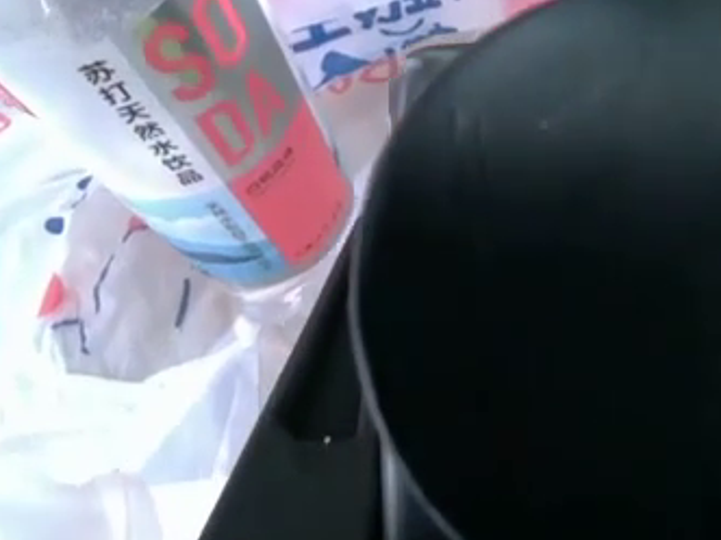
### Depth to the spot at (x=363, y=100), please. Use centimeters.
29.0

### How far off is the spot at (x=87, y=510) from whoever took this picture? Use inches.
9.8

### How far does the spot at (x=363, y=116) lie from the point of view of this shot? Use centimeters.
28.8

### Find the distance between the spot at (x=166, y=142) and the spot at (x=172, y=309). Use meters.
0.129

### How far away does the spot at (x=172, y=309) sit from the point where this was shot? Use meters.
0.272

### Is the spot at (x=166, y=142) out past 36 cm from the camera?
Nope

